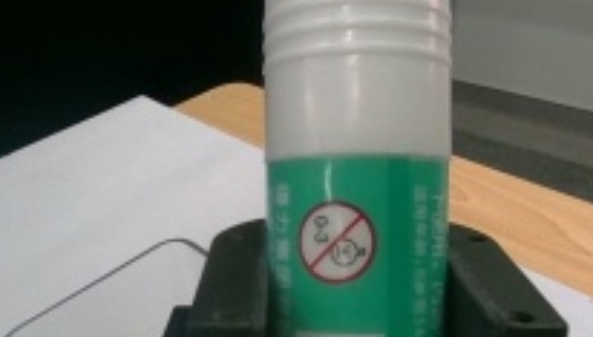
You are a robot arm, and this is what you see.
Is point x=381, y=27 set back farther from the camera than point x=7, y=275? Return a boolean. false
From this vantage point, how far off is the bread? I can't tell, because I don't see any bread.
Please report the distance between the lens and point x=70, y=180. 43.9 cm
Is the green glue stick out past 20 cm from the camera? Return a boolean. false
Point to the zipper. I can't tell, because I don't see any zipper.
